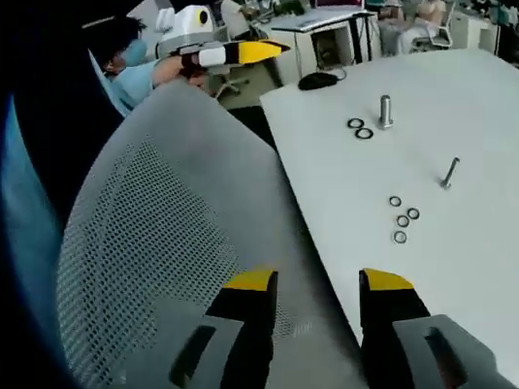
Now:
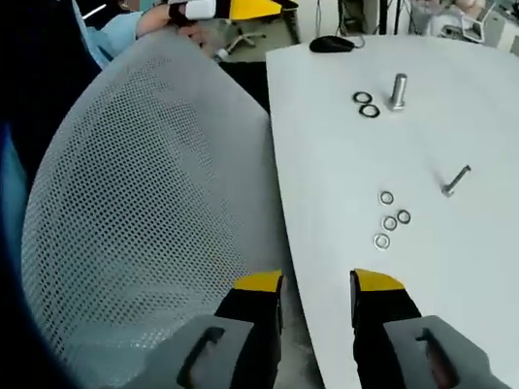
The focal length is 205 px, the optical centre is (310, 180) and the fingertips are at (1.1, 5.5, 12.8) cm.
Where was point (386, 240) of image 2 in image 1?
[403, 236]
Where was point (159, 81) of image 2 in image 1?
[179, 126]
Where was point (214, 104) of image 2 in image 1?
[229, 145]
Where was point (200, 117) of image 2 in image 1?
[218, 157]
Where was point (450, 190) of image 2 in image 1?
[447, 183]
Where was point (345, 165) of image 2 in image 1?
[353, 182]
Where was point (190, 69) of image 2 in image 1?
[204, 114]
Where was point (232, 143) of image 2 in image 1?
[252, 177]
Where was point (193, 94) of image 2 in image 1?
[209, 137]
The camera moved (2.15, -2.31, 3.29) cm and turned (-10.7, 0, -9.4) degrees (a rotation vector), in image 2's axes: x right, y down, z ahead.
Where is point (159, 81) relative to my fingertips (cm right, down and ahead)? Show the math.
Same point in image 1: (179, 126)
Lens distortion: too large to triangulate
Estimated depth ~ 14.0 cm
Right of the camera ~ -14.6 cm
Down from the camera ~ -9.7 cm
Offset = (right, down, depth) - fingertips = (-14.6, -9.7, 14.0) - (1.1, 5.5, 12.8) = (-15.7, -15.2, 1.2) cm
Is that point where the fingertips would close? no
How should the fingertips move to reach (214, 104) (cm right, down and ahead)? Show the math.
Same point in image 1: (229, 145)
Lens distortion: too large to triangulate
Estimated depth ~ 22.3 cm
Right of the camera ~ -11.9 cm
Down from the camera ~ -9.6 cm
Offset = (right, down, depth) - fingertips = (-11.9, -9.6, 22.3) - (1.1, 5.5, 12.8) = (-13.0, -15.1, 9.5) cm
Is that point where the fingertips would close? no
